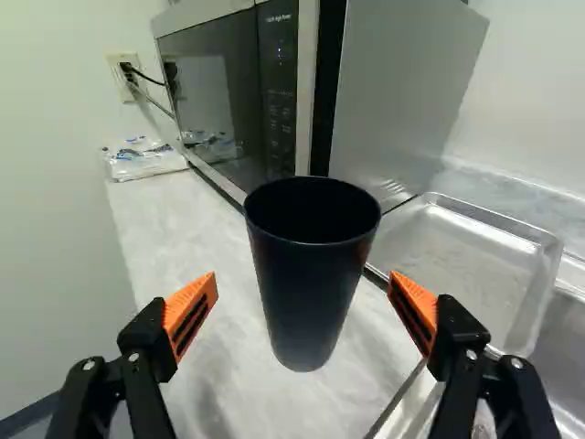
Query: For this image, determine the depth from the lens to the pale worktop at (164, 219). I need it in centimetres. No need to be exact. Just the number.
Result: 42
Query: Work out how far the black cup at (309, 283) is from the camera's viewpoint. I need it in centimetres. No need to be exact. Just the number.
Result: 13
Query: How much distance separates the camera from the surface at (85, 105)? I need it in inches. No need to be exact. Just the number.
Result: 21
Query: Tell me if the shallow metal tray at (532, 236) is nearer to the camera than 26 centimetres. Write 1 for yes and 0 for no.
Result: 0
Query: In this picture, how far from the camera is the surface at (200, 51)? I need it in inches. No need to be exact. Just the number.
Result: 12
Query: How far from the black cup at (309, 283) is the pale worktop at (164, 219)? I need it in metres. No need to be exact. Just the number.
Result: 0.40
